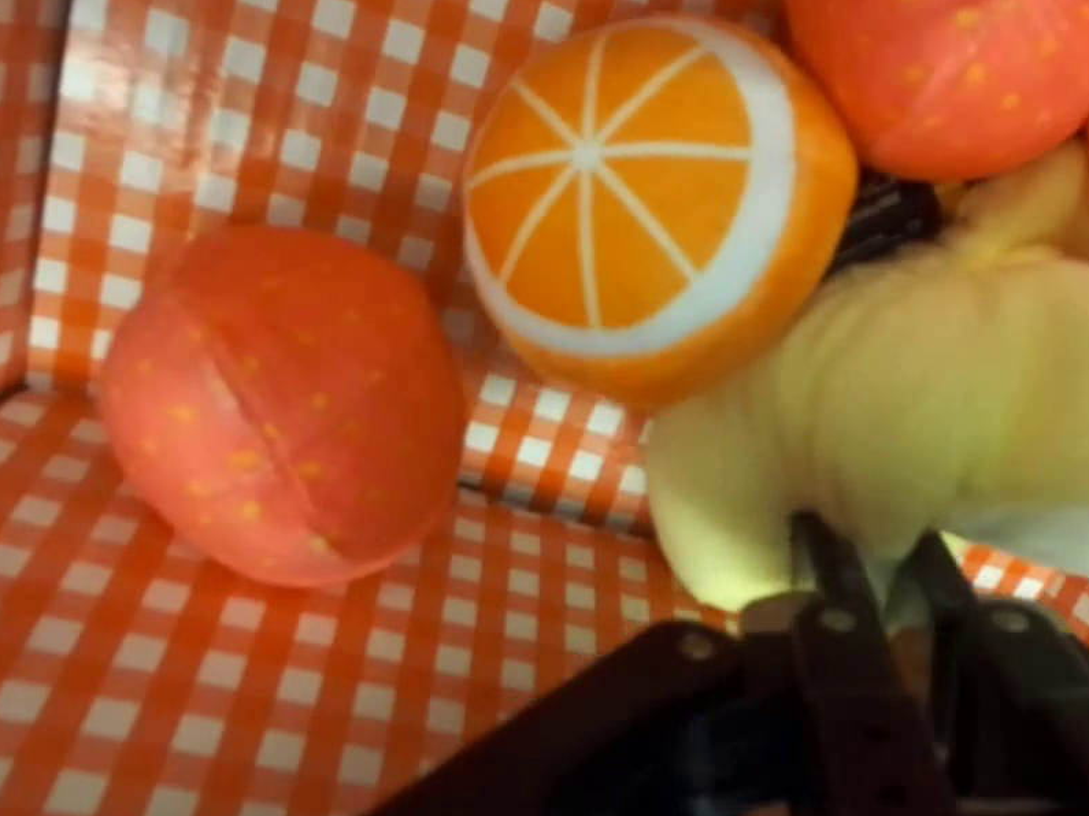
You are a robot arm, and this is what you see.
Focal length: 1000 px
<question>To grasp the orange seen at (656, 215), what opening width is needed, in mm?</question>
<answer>56 millimetres.</answer>
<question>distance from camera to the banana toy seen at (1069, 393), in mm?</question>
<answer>145 millimetres.</answer>
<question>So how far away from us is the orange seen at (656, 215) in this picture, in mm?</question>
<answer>133 millimetres.</answer>
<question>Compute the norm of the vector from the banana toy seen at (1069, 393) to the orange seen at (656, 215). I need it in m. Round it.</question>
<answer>0.06 metres.</answer>
